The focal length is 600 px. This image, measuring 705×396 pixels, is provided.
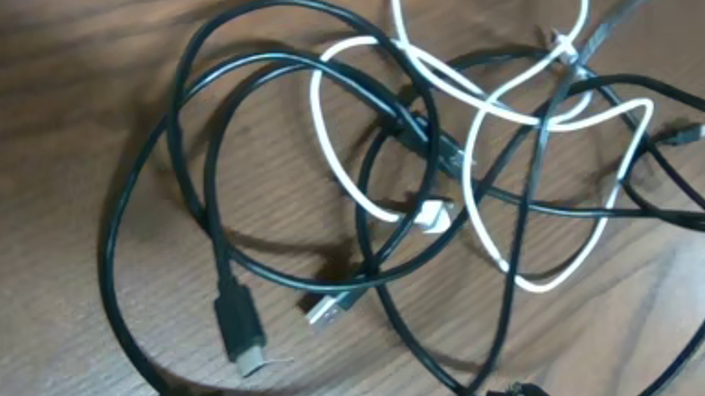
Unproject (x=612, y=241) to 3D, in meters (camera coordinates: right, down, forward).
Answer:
(0.139, 0.023, 0.317)

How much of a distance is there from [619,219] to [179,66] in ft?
0.78

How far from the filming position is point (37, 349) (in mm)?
200

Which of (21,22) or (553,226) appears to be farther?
(553,226)

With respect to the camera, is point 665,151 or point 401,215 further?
point 665,151

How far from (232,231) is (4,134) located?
86 millimetres

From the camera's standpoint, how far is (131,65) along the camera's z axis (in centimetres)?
22.8

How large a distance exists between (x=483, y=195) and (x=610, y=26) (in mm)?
142

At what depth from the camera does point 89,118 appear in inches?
8.61

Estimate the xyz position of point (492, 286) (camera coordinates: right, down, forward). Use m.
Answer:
(0.066, 0.042, 0.280)

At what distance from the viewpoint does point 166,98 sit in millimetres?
232

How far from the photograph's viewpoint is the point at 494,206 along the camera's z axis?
11.36 inches

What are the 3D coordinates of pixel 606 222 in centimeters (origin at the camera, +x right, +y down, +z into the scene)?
(13.6, 1.3, 31.8)

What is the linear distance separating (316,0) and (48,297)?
0.16 metres

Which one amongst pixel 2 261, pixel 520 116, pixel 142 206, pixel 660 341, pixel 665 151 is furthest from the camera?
pixel 665 151

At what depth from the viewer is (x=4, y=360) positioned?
0.641 ft

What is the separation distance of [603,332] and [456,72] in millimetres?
153

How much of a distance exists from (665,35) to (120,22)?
0.31 metres

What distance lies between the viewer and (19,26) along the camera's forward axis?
21.4cm

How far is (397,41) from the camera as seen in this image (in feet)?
0.90

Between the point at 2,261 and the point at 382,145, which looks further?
the point at 382,145

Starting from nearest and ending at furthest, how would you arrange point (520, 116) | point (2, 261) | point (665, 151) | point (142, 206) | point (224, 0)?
point (2, 261), point (142, 206), point (224, 0), point (520, 116), point (665, 151)

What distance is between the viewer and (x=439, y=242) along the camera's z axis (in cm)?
26.3
